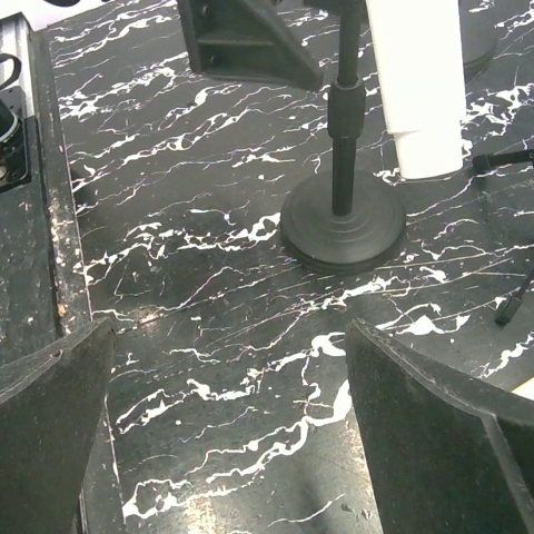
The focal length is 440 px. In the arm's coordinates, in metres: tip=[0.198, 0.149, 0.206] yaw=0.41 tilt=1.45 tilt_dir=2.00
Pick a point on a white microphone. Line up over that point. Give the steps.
White microphone: pixel (417, 32)
Going straight down, the gripper lands at: (276, 447)
Error right in the picture ≈ 0.077 m
Error up in the picture ≈ 0.097 m
Picture right, in the arm's axes = (cos(yaw), sin(yaw)) = (cos(0.41), sin(0.41)) = (0.917, 0.399)
Picture up, in the arm's axes = (-sin(yaw), cos(yaw)) = (-0.399, 0.917)
Move = error right × picture right + error up × picture up = 0.077 × (0.917, 0.399) + 0.097 × (-0.399, 0.917) = (0.032, 0.120) m
Target = tip + move = (0.198, 0.149) + (0.032, 0.120) = (0.230, 0.269) m
Length of the move = √(0.032² + 0.120²) = 0.124 m
Already lined up (within 0.02 m)? 0.124 ≥ 0.02, so no
